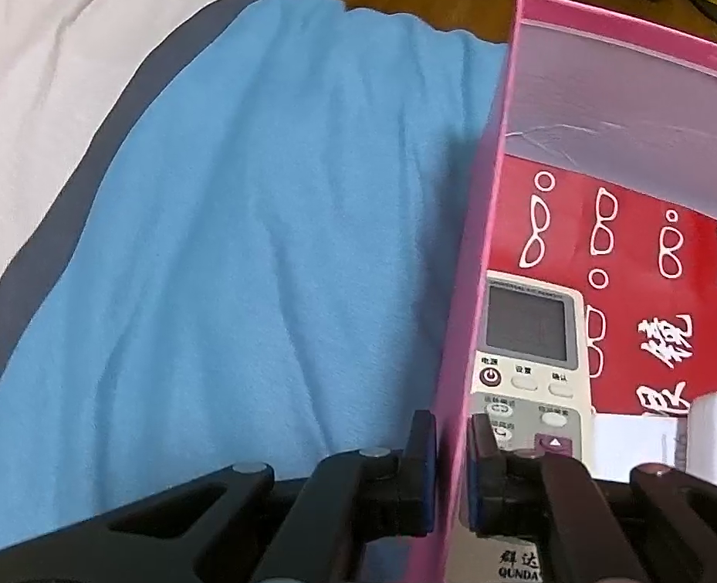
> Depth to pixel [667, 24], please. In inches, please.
~46.1 inches
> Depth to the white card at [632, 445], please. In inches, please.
~7.4 inches
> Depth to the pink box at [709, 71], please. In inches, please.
~8.3 inches
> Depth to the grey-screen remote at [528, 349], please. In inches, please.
~8.1 inches
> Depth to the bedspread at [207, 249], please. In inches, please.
~10.4 inches
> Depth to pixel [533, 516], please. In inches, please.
~3.5 inches
